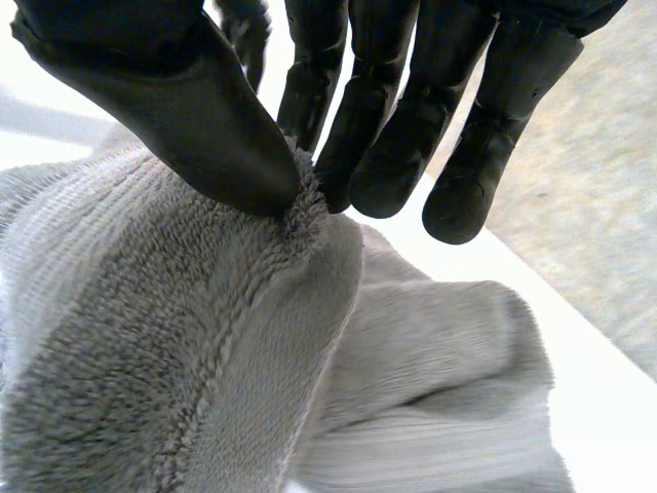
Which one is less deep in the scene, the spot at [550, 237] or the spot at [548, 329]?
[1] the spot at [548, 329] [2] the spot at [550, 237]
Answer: [1]
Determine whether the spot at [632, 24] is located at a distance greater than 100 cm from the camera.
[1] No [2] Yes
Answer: [1]
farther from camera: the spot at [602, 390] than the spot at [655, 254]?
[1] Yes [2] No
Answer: [2]
